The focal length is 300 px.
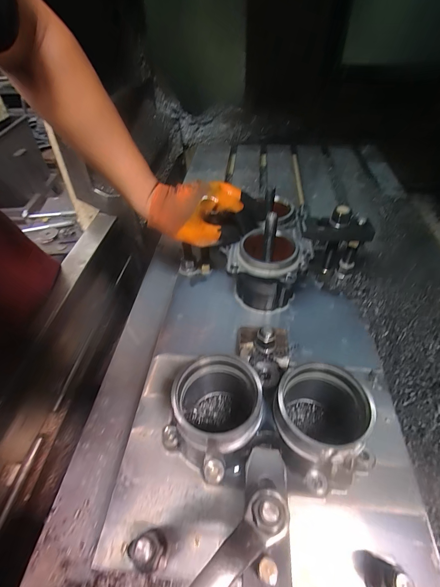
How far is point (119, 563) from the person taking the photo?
261mm

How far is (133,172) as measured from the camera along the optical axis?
391mm

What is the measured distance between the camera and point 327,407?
0.353m

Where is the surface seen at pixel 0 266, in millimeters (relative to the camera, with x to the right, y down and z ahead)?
(-316, -38, 426)

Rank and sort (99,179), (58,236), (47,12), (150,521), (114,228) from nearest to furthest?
(150,521) → (47,12) → (99,179) → (114,228) → (58,236)

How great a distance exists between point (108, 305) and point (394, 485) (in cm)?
80.6

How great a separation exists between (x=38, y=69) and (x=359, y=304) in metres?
0.514

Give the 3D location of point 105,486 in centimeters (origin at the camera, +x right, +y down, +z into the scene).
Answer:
(-13.0, 21.8, 33.5)

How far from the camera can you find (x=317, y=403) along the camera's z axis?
0.357 meters

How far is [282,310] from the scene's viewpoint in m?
0.449

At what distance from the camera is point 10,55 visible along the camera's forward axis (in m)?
0.327

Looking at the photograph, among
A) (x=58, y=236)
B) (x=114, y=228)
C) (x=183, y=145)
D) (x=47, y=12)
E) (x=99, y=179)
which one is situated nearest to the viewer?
(x=47, y=12)

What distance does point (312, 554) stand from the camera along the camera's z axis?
0.257 meters

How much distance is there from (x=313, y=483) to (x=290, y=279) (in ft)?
0.742

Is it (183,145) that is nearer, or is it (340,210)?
(340,210)

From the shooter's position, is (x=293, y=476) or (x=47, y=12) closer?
(x=293, y=476)

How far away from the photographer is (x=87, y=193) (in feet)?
2.676

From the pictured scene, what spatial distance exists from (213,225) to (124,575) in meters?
0.395

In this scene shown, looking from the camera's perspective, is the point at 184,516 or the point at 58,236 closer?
the point at 184,516

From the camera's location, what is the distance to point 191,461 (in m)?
0.308

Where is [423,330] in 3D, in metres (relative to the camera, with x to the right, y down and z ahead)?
(0.304, 0.055, 0.441)

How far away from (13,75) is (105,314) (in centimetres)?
62.6

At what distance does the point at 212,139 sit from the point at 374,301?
1.231 meters
